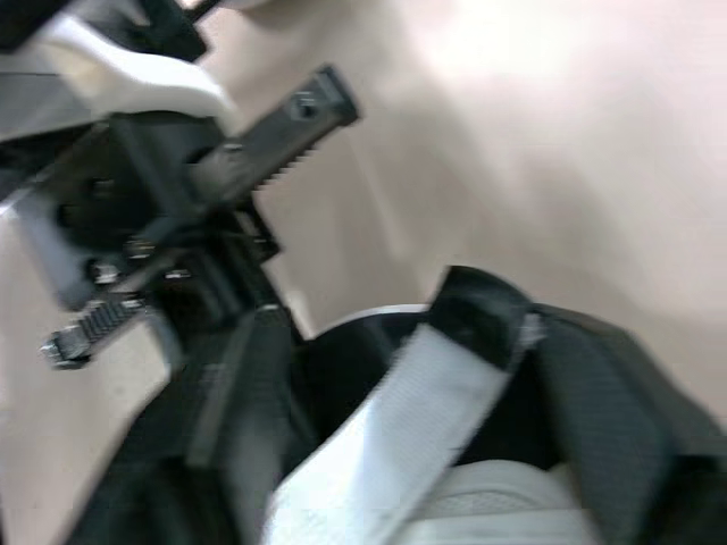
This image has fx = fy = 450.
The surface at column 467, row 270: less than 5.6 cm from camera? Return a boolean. False
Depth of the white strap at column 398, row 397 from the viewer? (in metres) I'd estimate 0.096 m.
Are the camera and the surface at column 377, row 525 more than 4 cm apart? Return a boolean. True
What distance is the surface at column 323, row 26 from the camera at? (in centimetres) About 17.7 cm from the camera.
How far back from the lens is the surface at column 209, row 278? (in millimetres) Its depth is about 110 mm.
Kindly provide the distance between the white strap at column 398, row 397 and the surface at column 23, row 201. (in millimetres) My estimate is 102 mm.
